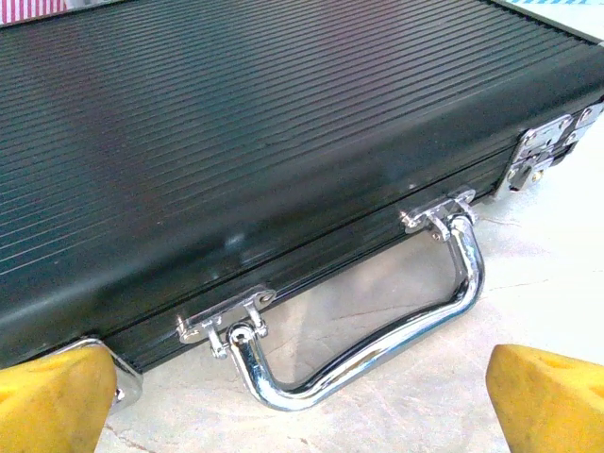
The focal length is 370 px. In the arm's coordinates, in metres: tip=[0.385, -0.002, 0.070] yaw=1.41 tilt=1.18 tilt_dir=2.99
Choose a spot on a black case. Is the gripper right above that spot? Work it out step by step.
Black case: pixel (236, 142)
Spot straight below the gripper: (302, 423)
Gap right in the picture ≈ -0.021 m
Gap up in the picture ≈ 0.075 m
Picture right, in the arm's axes = (cos(yaw), sin(yaw)) = (cos(1.41), sin(1.41)) = (0.160, 0.987)
Picture up, in the arm's axes = (-sin(yaw), cos(yaw)) = (-0.987, 0.160)
Move = gap right * picture right + gap up * picture up = -0.021 * (0.160, 0.987) + 0.075 * (-0.987, 0.160) = (-0.077, -0.009) m
Target = tip + move = (0.385, -0.002) + (-0.077, -0.009) = (0.308, -0.011) m
Length of the move = sqrt((-0.077)^2 + (-0.009)^2) = 0.078 m
Lined up (within 0.02 m)? 0.078 >= 0.02, so no
